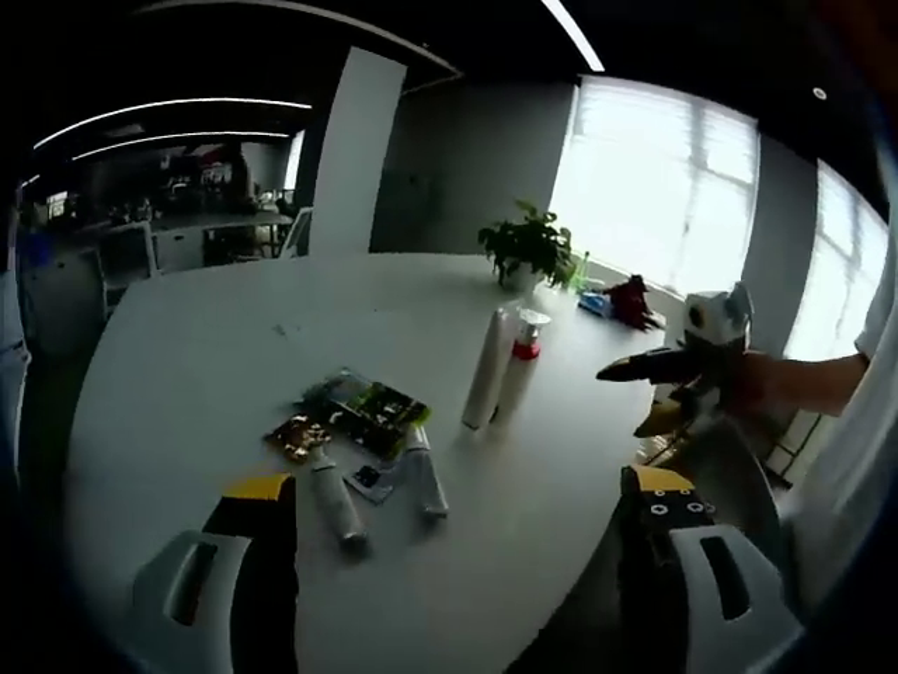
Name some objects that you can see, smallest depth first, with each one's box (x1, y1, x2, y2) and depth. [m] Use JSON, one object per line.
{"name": "white cylindrical bottle", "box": [310, 447, 366, 545], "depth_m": 0.230}
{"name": "white cylindrical bottle", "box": [404, 425, 449, 518], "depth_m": 0.247}
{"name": "white cylindrical bottle", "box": [462, 305, 518, 430], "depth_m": 0.299}
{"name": "gold foil packet", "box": [265, 414, 331, 463], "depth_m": 0.302}
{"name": "green potted plant", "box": [478, 199, 575, 291], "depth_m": 1.035}
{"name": "red cloth", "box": [605, 275, 659, 331], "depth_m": 1.115}
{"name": "green bottle", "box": [571, 251, 589, 293], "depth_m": 1.568}
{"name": "grey chair", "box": [278, 206, 313, 258], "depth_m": 1.628}

